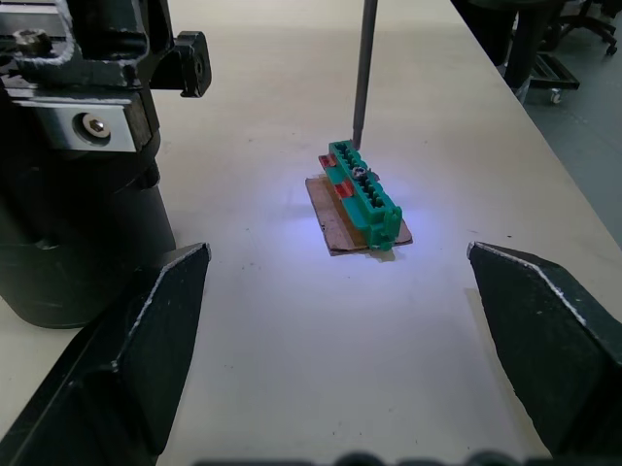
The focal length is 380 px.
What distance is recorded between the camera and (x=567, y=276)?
72 mm

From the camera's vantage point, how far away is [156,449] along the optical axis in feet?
0.218

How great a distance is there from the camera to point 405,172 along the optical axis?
0.518 ft

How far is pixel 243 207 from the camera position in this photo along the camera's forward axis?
14.1cm

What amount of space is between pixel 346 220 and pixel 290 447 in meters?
0.074

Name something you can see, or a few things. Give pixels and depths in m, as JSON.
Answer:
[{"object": "small green-brown block", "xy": [364, 199], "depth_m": 0.122}]

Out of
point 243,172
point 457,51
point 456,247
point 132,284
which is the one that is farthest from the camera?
point 457,51

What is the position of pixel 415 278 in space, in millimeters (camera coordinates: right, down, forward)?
(31, 14, 116)

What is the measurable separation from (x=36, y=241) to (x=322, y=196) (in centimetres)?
9.2

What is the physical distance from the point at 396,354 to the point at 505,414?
2.7cm

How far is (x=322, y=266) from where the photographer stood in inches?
4.71

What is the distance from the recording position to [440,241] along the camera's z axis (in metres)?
0.127

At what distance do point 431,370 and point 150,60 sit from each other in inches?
3.58

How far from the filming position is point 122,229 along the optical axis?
9.2 cm

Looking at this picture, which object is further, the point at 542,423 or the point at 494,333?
the point at 494,333

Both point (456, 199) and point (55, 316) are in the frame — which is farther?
point (456, 199)

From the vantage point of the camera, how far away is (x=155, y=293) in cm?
6.8

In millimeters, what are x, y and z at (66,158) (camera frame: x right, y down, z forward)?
(-47, -14, 73)
